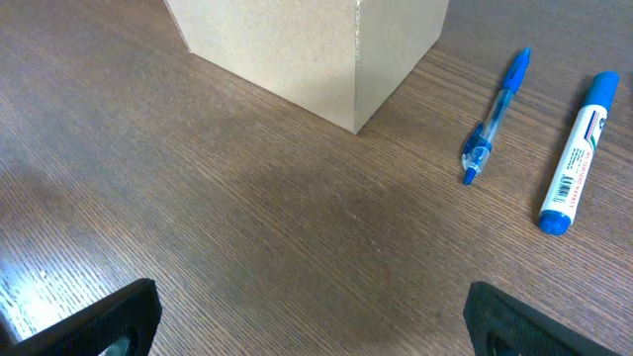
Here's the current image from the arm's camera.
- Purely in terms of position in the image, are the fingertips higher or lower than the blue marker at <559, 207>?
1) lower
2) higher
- 1) lower
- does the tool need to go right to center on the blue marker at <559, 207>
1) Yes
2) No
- 1) Yes
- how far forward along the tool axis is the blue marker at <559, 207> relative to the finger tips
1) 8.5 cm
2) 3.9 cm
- 1) 8.5 cm
